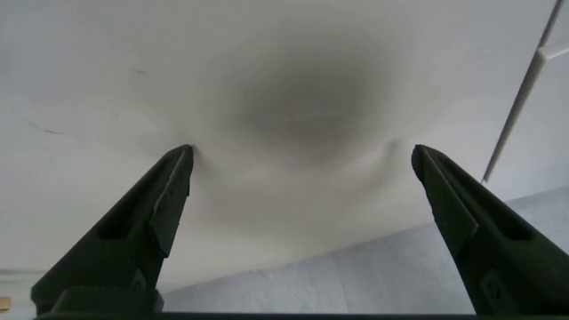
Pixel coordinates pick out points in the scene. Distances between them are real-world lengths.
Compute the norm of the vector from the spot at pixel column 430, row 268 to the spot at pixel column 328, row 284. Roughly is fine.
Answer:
22 cm
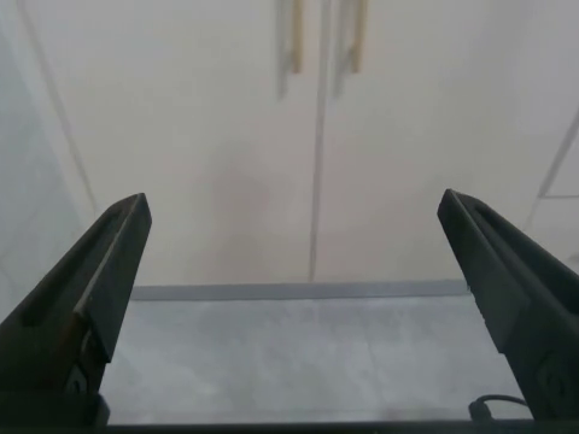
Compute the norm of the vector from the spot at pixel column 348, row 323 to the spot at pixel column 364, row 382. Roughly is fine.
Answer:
14 cm
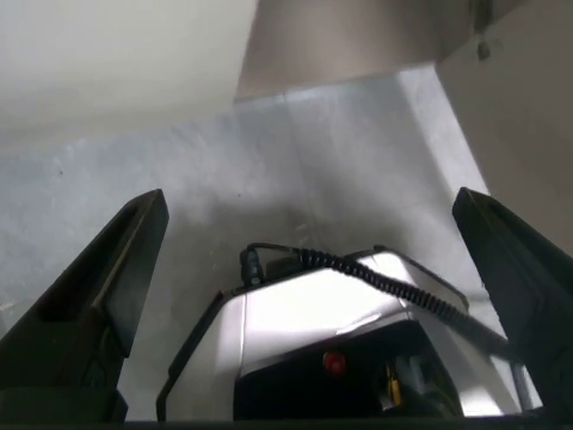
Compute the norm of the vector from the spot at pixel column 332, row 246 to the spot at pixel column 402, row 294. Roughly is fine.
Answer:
25 cm
